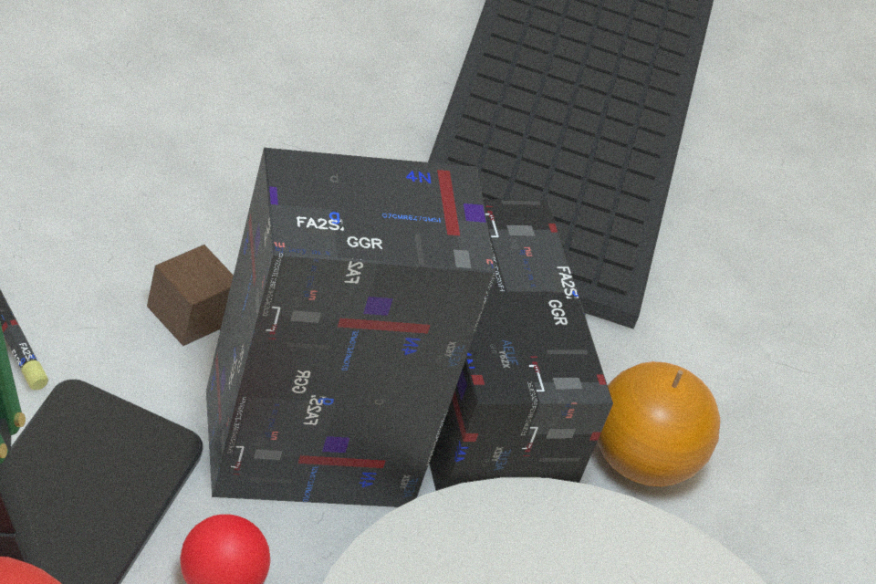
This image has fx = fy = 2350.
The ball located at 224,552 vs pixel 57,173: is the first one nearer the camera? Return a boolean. true
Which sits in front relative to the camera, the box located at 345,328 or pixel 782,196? the box located at 345,328
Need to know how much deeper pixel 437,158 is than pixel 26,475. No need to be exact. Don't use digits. twenty centimetres
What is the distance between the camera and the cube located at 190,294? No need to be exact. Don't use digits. one hundred thirteen centimetres
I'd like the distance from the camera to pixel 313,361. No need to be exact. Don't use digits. one hundred two centimetres
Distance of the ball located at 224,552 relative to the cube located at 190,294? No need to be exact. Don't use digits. sixteen centimetres
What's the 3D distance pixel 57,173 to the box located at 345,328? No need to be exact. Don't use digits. twenty-six centimetres
